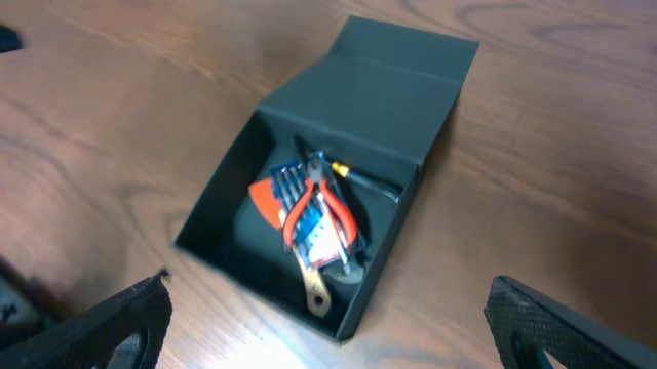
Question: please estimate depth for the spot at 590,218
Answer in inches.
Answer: 13.6 in

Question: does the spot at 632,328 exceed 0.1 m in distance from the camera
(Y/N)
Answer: Y

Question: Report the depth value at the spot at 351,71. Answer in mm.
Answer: 452 mm

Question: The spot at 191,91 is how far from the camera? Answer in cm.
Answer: 52.7 cm

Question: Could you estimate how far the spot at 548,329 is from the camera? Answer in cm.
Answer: 7.0 cm

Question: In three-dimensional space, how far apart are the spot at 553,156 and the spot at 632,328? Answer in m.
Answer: 0.182 m

